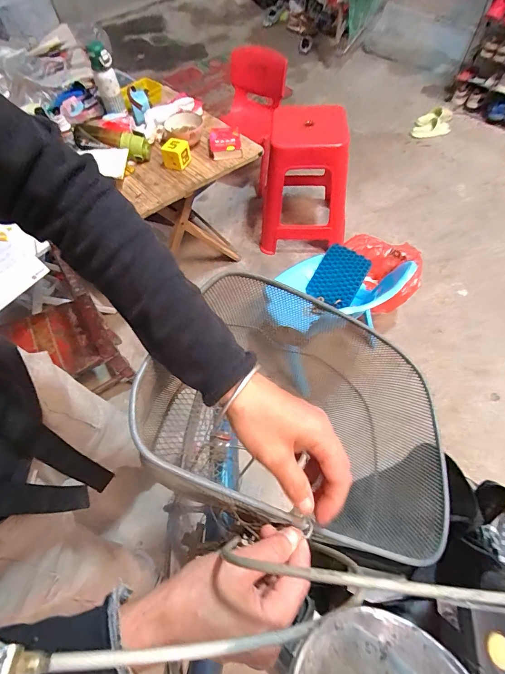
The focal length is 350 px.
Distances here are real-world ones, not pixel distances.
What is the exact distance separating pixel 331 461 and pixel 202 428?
294 mm

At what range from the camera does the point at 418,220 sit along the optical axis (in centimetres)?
169.0

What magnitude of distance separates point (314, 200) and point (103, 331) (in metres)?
1.255

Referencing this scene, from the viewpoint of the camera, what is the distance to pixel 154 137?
3.955 feet

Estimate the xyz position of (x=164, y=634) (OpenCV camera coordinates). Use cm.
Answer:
(-5.5, 18.4, 21.6)

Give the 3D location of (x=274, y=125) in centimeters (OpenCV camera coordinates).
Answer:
(8.4, -82.2, 135.5)

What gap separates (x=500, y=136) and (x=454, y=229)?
72.0 cm

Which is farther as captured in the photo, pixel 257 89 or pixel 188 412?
pixel 257 89

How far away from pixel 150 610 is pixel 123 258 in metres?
0.244

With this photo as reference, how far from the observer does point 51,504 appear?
43.0cm

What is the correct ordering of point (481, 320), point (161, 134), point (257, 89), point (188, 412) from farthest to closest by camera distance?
point (257, 89), point (481, 320), point (161, 134), point (188, 412)

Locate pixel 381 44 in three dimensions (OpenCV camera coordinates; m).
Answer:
(0.812, -1.848, 2.203)

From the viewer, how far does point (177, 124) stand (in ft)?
3.933

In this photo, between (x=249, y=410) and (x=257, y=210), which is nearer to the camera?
(x=249, y=410)

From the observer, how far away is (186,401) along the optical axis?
527 millimetres

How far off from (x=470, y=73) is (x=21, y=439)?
2.712 m

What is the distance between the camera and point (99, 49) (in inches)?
42.03

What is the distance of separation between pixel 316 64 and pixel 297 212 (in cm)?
127.3

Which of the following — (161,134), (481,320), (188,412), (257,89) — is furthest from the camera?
(257,89)

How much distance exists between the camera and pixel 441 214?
174.3cm

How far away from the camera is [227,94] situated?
2.266 meters

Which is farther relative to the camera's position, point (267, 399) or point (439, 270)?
point (439, 270)

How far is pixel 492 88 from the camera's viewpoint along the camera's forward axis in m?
1.929
